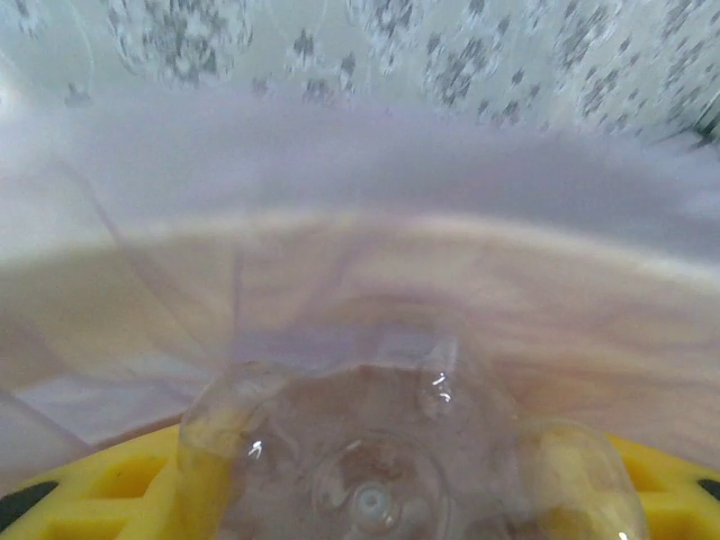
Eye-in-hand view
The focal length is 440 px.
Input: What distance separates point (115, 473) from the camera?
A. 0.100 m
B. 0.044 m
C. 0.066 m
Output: C. 0.066 m
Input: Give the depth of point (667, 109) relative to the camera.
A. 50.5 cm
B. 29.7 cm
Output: A. 50.5 cm
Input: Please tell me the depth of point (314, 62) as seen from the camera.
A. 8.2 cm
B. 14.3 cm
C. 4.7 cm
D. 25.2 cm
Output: D. 25.2 cm
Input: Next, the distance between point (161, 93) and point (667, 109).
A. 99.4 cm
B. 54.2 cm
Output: B. 54.2 cm
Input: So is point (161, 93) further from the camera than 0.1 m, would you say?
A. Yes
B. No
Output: A. Yes
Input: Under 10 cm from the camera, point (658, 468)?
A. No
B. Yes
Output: B. Yes
